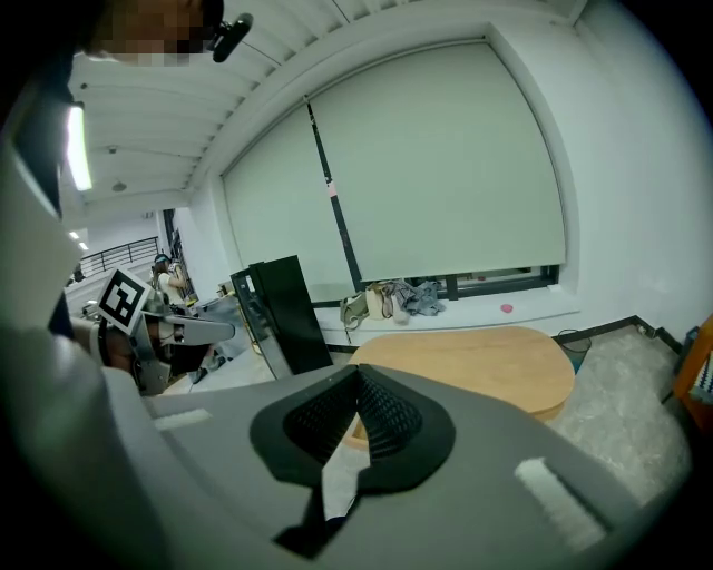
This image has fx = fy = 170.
From the lens, point [413, 259] is about 4.1 feet away.
From the lens, point [348, 333] is about 4.7 feet away.
From the lens, point [255, 355] is about 6.1 feet away.
From the lens, point [480, 362] is about 1.8 feet away.
From the lens, point [343, 175] is about 4.1 feet away.
From the lens, point [314, 220] is about 4.8 feet away.
The camera sees point [461, 251] at a depth of 3.6 feet.
The distance from point [413, 259] to point [480, 362] is 2.9 feet.
